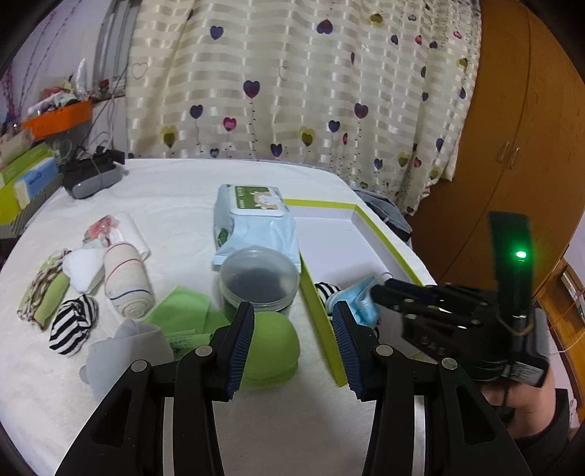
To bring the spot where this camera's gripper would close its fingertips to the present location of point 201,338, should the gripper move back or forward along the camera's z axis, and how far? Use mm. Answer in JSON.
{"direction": "forward", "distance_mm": 23}

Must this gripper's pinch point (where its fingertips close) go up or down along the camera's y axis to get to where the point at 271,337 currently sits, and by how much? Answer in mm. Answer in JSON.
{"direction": "down", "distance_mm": 26}

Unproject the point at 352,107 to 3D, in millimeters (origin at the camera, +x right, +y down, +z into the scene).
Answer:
(233, -543, 723)

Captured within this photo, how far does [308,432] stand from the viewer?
13.9 centimetres

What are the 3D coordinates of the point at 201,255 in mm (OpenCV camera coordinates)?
(-115, 8, 271)

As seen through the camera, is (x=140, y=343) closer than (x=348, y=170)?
Yes

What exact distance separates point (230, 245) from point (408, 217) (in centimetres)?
110.0

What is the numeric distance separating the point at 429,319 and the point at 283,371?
4.28 inches

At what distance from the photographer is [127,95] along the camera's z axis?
37.9 centimetres

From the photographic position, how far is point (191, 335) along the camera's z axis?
158 mm

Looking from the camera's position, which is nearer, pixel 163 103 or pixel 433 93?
pixel 163 103

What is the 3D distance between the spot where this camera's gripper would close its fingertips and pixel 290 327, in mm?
34

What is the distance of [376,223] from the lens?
0.442 metres

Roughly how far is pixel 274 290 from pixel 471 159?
3.430 feet

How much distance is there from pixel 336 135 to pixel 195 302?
29.20 inches

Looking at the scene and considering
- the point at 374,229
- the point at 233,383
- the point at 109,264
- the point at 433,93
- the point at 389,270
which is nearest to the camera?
the point at 233,383

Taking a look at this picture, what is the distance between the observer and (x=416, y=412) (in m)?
0.157

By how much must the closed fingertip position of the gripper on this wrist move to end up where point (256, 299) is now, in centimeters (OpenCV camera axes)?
(-2.8, 0.5, 4.1)

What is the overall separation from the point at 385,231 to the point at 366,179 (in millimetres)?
595

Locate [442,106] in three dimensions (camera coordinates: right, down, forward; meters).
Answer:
(0.641, -0.606, 0.652)

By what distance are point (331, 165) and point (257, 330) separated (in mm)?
793

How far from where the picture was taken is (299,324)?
22.5 centimetres

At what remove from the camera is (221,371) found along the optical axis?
0.069 m

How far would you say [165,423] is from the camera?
117 millimetres

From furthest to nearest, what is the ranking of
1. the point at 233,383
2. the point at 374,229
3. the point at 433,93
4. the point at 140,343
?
the point at 433,93
the point at 374,229
the point at 140,343
the point at 233,383

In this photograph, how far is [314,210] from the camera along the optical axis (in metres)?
0.379

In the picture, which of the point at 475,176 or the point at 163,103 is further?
the point at 475,176
